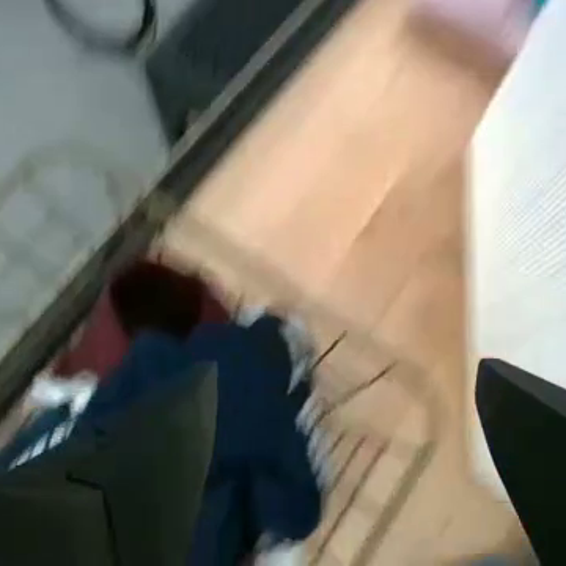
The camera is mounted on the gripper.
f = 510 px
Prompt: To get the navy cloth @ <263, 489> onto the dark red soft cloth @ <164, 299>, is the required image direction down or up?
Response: up

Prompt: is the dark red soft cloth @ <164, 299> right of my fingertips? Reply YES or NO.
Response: NO

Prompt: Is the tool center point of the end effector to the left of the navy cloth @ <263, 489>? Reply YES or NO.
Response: NO

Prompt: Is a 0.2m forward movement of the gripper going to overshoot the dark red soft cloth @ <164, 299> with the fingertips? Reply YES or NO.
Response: YES

